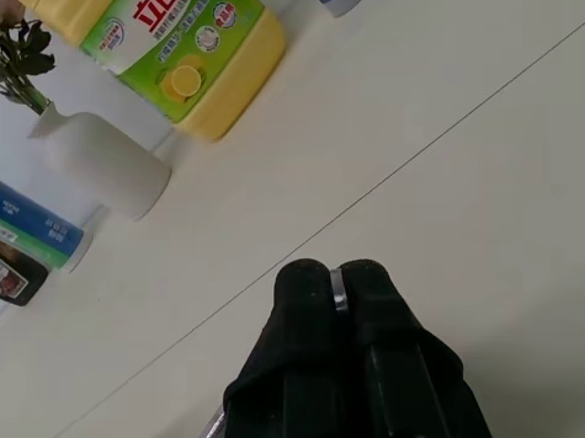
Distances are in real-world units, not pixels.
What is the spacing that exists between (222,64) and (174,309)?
0.229 m

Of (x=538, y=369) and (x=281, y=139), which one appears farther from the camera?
(x=281, y=139)

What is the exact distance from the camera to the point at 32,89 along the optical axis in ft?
1.532

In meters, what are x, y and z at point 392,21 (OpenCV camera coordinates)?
(0.073, -0.144, 0.363)

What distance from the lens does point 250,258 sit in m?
0.312

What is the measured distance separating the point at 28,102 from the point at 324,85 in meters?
0.293

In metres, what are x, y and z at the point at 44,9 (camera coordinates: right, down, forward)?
(-0.202, -0.171, 0.397)

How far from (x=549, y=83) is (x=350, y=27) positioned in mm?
227

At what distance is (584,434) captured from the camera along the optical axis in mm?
126

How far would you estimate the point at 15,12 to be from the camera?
17.14 inches

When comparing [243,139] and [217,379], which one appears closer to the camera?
[217,379]

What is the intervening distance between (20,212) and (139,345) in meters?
0.325

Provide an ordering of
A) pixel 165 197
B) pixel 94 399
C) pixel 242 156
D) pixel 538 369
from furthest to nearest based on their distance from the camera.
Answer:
pixel 165 197 → pixel 242 156 → pixel 94 399 → pixel 538 369

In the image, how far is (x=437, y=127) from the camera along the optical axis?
0.836 feet

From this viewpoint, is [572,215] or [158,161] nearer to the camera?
[572,215]

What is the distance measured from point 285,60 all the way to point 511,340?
1.258 feet

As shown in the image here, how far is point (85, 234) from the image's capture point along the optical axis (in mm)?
630

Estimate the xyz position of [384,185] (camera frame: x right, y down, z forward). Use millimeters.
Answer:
(48, -17, 258)

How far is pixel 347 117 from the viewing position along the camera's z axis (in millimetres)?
329

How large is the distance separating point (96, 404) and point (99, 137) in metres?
0.265

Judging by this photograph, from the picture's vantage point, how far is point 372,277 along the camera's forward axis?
86 mm

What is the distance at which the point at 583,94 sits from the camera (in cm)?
20.2

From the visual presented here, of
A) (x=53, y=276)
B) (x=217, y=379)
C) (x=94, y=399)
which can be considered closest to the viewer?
(x=217, y=379)
